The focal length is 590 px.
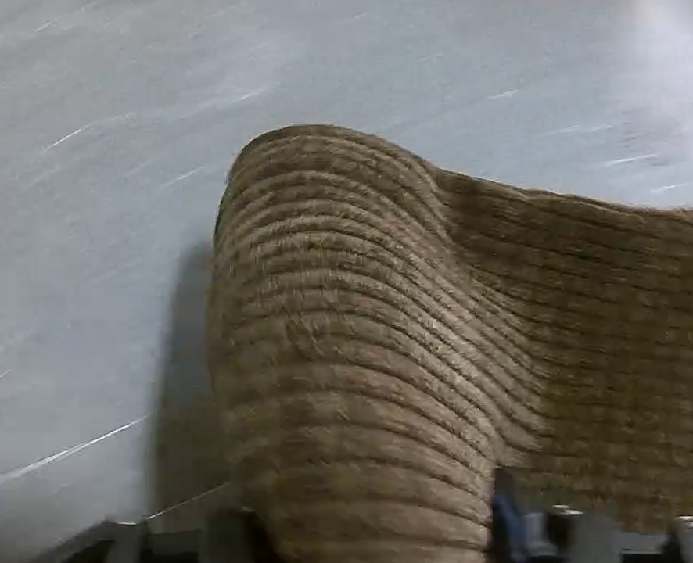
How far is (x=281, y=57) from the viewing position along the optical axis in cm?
30.3

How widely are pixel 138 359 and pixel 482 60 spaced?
0.309 m

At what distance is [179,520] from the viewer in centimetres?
19.4

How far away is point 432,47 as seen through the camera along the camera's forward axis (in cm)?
36.9

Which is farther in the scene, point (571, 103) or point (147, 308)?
point (571, 103)

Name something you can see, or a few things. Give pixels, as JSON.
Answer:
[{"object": "brown corduroy pants", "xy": [430, 320]}]

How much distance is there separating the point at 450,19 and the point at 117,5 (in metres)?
0.234

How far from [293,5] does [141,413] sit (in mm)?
244

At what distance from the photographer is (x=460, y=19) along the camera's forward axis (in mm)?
402

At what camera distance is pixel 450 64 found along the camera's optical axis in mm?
372

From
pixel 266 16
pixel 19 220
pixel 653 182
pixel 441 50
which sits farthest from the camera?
pixel 653 182

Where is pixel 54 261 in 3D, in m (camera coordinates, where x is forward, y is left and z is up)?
(0.209, 0.112, 0.010)

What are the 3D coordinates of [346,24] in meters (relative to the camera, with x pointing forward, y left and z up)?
(0.338, 0.003, 0.156)

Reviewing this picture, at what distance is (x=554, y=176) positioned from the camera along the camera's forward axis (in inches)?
14.97

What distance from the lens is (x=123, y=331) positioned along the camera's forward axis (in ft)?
0.697

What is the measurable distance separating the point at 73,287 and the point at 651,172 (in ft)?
1.483

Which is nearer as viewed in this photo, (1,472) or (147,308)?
(1,472)

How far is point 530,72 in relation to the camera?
0.421m
